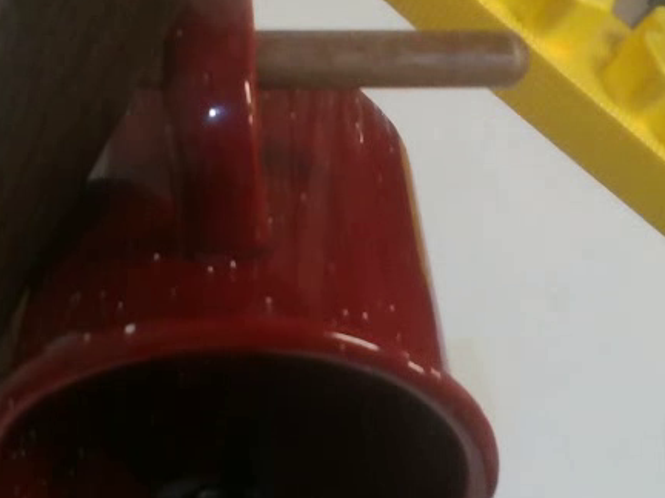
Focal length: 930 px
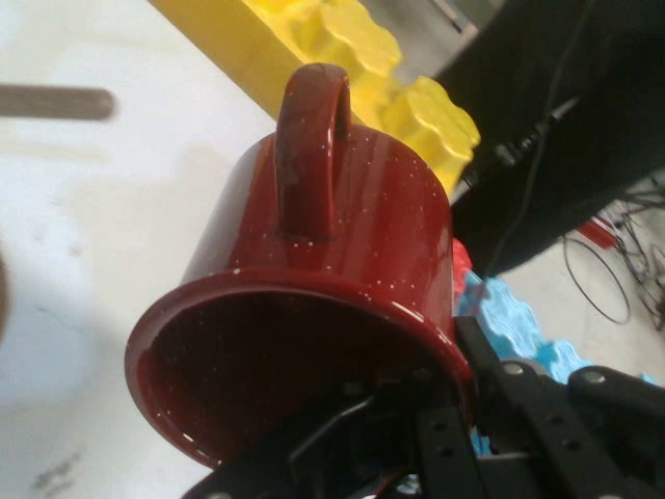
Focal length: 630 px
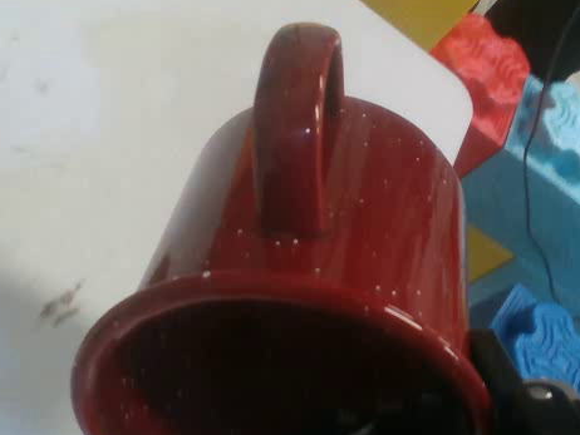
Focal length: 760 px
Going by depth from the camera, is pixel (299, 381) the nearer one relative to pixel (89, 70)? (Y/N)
Y
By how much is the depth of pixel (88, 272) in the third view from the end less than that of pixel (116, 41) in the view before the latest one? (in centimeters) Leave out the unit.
29.0
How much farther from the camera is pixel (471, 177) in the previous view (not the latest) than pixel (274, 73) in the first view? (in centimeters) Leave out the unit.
84.4
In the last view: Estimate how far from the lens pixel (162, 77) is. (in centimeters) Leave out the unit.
44.1
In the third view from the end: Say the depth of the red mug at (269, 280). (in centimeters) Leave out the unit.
14.6
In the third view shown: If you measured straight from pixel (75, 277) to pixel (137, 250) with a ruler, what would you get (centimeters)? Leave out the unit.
3.4
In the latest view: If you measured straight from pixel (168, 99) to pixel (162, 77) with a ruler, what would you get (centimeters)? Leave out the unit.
1.5
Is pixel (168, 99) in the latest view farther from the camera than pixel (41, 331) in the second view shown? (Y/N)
Y
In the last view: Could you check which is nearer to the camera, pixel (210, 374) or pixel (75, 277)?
pixel (210, 374)
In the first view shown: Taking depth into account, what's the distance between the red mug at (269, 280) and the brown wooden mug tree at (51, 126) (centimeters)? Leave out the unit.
4.3
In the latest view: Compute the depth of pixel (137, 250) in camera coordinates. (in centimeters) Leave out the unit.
38.5
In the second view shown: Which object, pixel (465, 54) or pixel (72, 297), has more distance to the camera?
pixel (465, 54)
